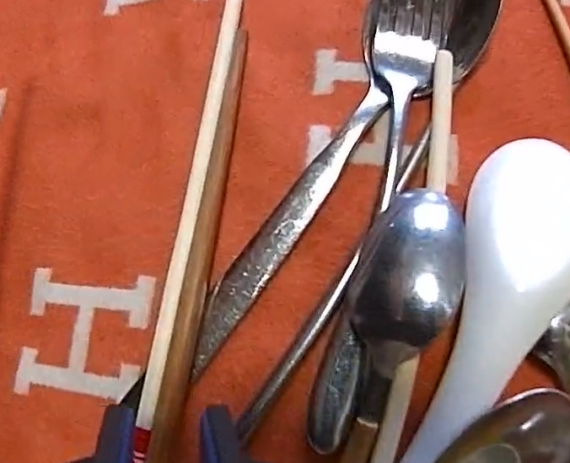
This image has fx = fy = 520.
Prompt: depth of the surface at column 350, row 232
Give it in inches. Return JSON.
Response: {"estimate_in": 5.7}

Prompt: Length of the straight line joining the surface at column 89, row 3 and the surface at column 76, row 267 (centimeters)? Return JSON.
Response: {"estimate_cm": 11.3}

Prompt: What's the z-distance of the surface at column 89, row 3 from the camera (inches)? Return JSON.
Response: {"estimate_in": 7.5}

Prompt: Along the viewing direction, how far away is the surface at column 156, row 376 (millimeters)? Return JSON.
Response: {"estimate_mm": 138}

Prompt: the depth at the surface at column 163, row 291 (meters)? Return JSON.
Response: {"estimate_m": 0.152}

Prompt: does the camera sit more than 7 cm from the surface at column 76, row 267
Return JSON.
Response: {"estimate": true}

